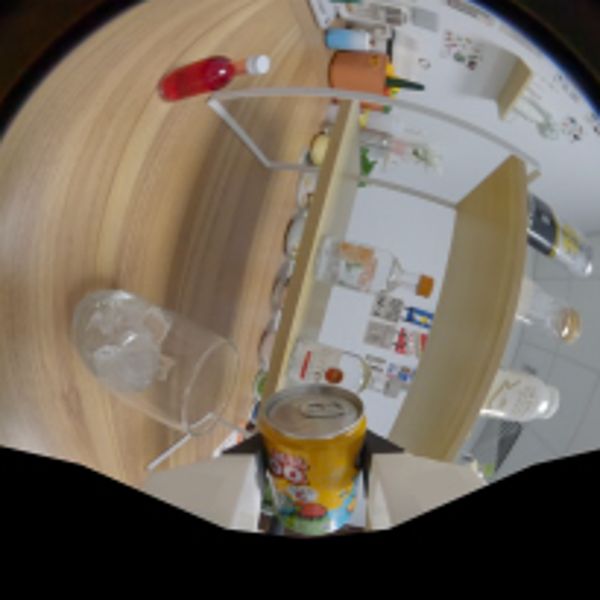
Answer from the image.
camera range to the wooden counter at pixel x=112, y=171 (centimeters):
13.9
camera range to the point at x=463, y=326 (centimeters):
22.4
camera range to the point at x=402, y=355 (centimeters):
190.5
camera range to the point at x=460, y=294 (centimeters):
25.1
camera range to the point at x=449, y=317 (centimeters):
27.2
camera range to the point at x=455, y=182 (centimeters):
141.8
d(the point at x=455, y=182, the wooden counter at pixel x=112, y=171) (centimeters):
192.3
the point at x=367, y=279 depth estimate (centimeters):
18.7
